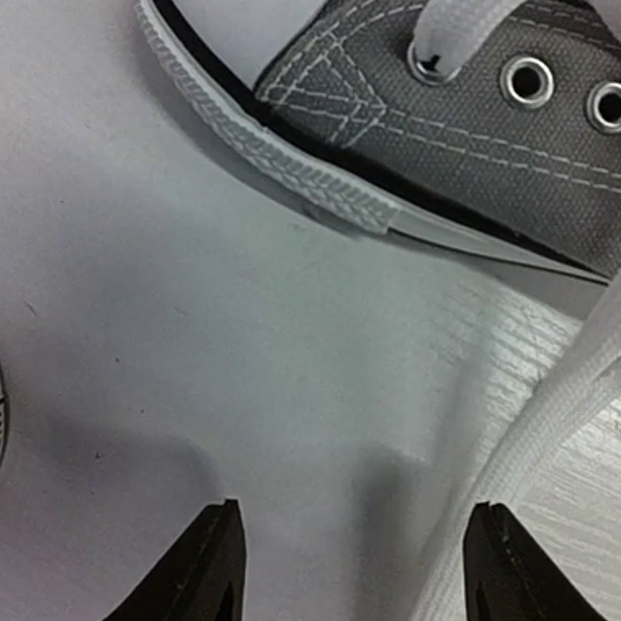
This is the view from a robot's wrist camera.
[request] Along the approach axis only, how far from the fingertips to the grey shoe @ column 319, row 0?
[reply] approx. 4.0 cm
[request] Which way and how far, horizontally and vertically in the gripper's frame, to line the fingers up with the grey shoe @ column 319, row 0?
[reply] 0.8 cm to the left, 8.6 cm up
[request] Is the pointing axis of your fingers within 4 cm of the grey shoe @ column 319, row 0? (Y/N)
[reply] N
